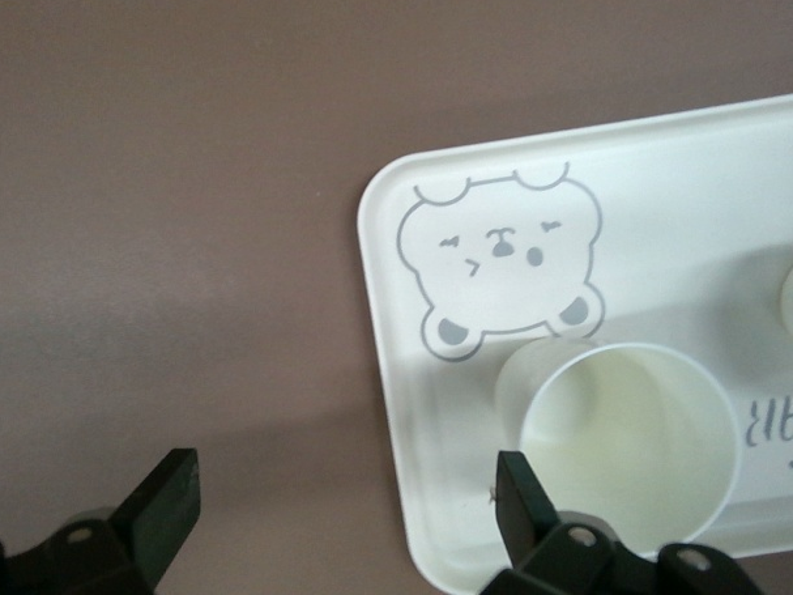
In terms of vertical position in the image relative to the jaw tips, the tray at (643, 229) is further up.
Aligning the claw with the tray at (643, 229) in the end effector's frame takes 0.144 m to the right and 0.083 m up.
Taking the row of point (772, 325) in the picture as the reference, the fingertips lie below it.
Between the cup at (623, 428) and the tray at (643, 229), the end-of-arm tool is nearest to the cup.
